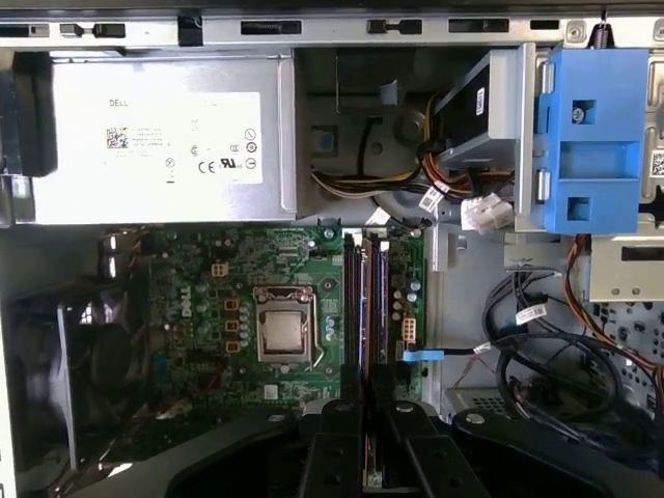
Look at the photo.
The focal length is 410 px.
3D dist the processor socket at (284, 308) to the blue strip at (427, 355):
0.125 meters
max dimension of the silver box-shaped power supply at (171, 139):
0.115 meters
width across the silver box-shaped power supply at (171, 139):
0.079 meters
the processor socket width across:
0.050 meters
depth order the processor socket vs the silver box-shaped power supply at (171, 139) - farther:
The processor socket
